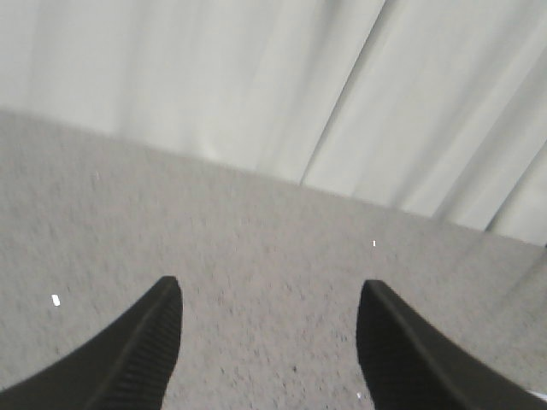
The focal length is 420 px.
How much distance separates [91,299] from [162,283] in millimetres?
243

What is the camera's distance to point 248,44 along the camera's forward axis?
485mm

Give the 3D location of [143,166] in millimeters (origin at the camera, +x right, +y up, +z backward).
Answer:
(-149, 24, -479)

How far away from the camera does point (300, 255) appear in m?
0.467

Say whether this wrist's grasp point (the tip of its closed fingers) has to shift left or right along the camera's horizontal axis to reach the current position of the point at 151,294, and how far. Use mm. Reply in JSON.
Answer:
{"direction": "left", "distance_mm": 28}

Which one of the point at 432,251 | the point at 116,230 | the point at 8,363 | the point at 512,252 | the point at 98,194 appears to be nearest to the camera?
the point at 8,363

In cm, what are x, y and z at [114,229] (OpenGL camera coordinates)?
(-14.4, -3.7, -38.2)

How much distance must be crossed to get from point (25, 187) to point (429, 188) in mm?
557

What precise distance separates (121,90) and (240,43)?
0.479ft

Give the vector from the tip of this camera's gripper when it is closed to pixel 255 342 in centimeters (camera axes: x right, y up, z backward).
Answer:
(-1.4, -9.3, -22.6)

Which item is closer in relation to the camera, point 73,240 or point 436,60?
point 73,240

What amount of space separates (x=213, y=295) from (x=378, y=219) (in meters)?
0.338

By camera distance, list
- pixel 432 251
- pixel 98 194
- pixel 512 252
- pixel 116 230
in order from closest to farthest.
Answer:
pixel 116 230
pixel 98 194
pixel 432 251
pixel 512 252

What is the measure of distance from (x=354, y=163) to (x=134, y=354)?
56.0 centimetres

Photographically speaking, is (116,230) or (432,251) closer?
(116,230)

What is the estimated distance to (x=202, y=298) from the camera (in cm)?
35.7

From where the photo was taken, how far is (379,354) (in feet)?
0.321

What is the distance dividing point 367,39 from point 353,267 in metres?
0.277

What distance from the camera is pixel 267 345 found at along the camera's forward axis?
34.5cm

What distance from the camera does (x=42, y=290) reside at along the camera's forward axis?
303 millimetres

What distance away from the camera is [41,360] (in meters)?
0.263

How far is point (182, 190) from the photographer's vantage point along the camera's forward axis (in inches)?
18.71

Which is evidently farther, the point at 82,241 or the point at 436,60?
the point at 436,60

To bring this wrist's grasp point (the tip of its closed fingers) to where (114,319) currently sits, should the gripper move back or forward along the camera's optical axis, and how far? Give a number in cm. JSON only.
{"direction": "forward", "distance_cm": 19.1}

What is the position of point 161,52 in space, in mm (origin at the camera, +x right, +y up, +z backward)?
(-128, 155, -485)

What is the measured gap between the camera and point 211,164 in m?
0.551

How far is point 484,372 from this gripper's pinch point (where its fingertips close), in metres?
0.056
